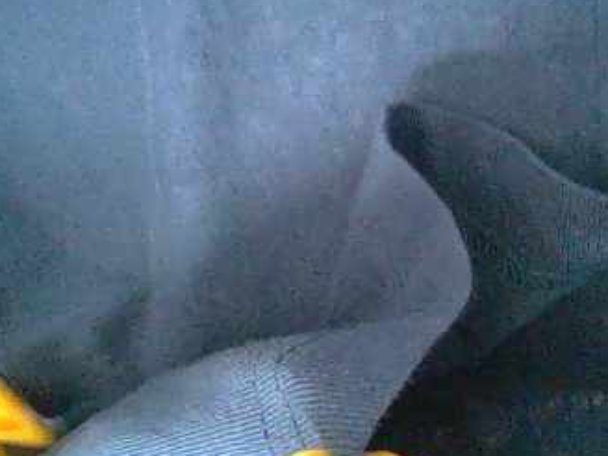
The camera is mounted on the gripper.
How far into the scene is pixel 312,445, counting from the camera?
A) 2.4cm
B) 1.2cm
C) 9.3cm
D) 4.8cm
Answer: C
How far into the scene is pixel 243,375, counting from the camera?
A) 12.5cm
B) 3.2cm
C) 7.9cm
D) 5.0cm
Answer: A
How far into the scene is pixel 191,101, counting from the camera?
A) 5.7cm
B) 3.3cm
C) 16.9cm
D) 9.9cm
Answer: C
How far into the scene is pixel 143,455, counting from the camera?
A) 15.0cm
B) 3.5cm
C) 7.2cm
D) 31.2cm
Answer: A
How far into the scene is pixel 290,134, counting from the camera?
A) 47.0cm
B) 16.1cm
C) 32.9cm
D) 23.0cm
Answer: B
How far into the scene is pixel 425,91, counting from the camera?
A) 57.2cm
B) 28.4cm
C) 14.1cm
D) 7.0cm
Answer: C
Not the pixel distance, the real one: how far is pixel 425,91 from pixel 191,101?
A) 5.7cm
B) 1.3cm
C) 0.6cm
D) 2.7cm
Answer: A
